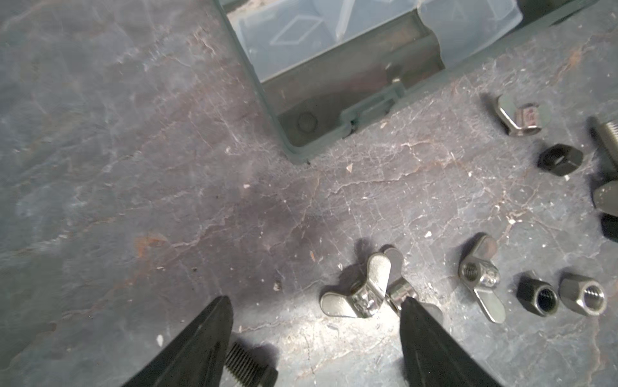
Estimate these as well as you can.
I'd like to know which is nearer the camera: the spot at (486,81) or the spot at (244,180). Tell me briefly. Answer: Closer: the spot at (244,180)
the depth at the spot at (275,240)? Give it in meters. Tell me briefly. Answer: Maybe 0.153 m.
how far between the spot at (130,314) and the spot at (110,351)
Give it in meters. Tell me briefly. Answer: 0.023 m
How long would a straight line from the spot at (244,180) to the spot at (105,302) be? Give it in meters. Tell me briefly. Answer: Around 0.114 m.
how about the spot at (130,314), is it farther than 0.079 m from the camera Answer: yep
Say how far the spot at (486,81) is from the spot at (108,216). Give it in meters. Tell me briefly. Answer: approx 0.304 m
